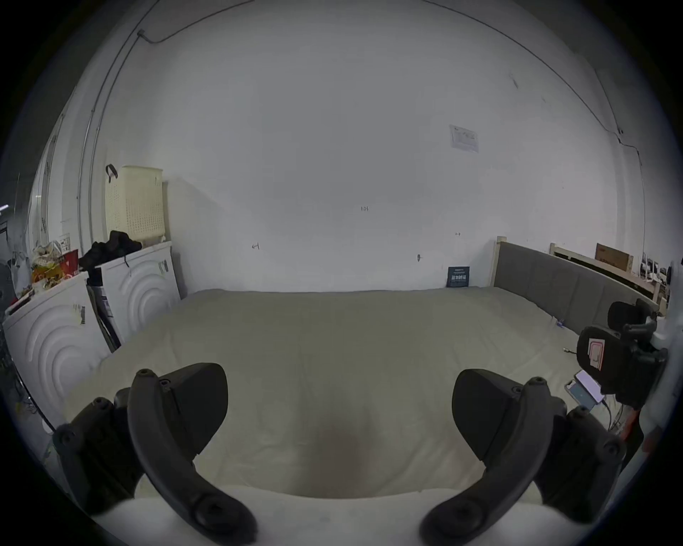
Give me the depth of the spot at (337,410). Roughly is fine. Tell me briefly. 40 cm or so.
Does the gap between the lens and the spot at (370,236) exceed 200 cm? no
What distance is the spot at (346,212) from the camera at? Roughly is fine. Answer in a sentence. I'd estimate 109 cm.
Between the spot at (370,236) and the spot at (326,148), what's the distance? Roughly is fine. Tell me briefly. approx 56 cm
Depth-wise, which is further back, the spot at (351,338) or the spot at (359,245)? Answer in a sentence. The farther one is the spot at (359,245).
What distance separates the spot at (392,244) from the camera? Roughly is fine. Tell me briefly. 115 cm from the camera.
